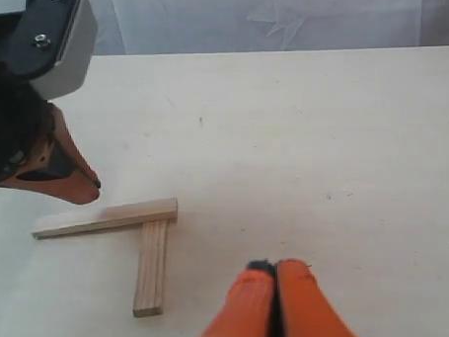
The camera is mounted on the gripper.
The gap from the gripper tips to the wooden stick at x=152, y=266 is around 24.7cm.
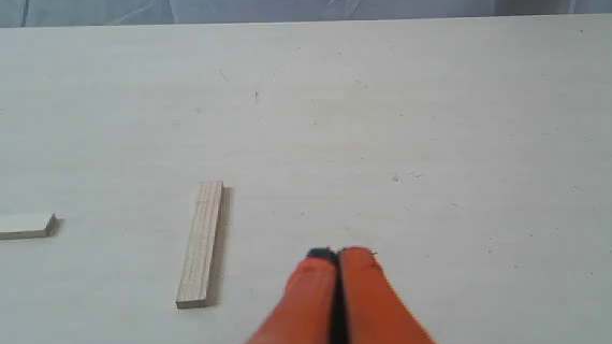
The gap from the gripper tips to the wooden stick at x=191, y=296 is around 22.7cm.
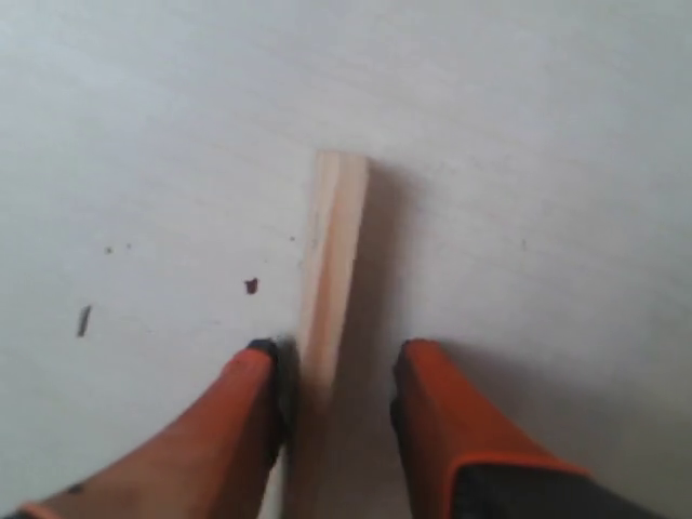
The gap from the gripper tips to the wooden stick is around 5.0cm.
